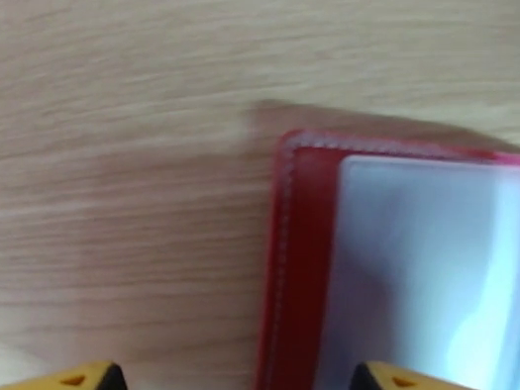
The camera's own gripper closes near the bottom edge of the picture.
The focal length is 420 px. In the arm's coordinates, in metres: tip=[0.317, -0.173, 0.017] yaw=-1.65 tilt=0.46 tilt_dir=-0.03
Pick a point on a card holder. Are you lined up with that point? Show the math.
Card holder: at (282, 284)
Spot straight below the gripper: (242, 358)
Gap right in the picture ≈ 0.010 m
Gap up in the picture ≈ 0.022 m
Picture right, in the arm's axes = (cos(yaw), sin(yaw)) = (cos(-1.65), sin(-1.65)) = (-0.079, -0.997)
Picture up, in the arm's axes = (-sin(yaw), cos(yaw)) = (0.997, -0.079)
Move = gap right × picture right + gap up × picture up = 0.010 × (-0.079, -0.997) + 0.022 × (0.997, -0.079) = (0.021, -0.012) m
Goal = tip + move = (0.317, -0.173) + (0.021, -0.012) = (0.338, -0.185) m
Distance to move = √(0.021² + (-0.012)²) = 0.024 m
Lined up (within 0.02 m)? 0.024 ≥ 0.02, so no
